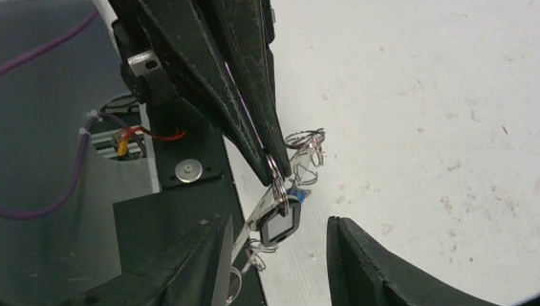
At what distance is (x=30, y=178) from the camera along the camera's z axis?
0.472 metres

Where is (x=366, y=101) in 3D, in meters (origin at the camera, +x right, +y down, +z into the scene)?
(0.124, -0.065, 0.531)

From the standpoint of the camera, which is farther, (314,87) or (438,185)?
(314,87)

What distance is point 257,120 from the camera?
0.176 m

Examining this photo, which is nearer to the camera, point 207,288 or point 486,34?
point 207,288

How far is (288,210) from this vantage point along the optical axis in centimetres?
18.9

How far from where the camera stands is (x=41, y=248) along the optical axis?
0.433m

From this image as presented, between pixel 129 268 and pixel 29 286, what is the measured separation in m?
0.098

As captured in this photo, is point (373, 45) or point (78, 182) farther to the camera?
point (373, 45)

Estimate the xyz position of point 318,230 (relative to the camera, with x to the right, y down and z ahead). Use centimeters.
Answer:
(5.3, 8.4, 44.4)

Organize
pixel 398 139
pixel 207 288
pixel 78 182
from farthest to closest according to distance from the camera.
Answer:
pixel 398 139, pixel 78 182, pixel 207 288

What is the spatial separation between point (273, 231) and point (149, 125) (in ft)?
1.134

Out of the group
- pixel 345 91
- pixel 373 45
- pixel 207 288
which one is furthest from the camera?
pixel 373 45

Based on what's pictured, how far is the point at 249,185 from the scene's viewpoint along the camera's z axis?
0.470 m

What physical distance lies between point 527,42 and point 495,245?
326 millimetres

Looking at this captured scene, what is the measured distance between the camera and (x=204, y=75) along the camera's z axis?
6.55 inches

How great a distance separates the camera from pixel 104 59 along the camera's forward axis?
0.559 m

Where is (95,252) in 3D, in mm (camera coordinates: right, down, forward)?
(-180, 104, 430)

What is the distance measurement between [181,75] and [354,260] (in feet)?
0.423

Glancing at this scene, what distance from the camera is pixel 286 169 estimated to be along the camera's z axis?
0.598ft

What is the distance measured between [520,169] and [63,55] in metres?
0.597

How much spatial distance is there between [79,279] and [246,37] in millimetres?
353

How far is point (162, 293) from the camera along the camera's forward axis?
7.8 cm
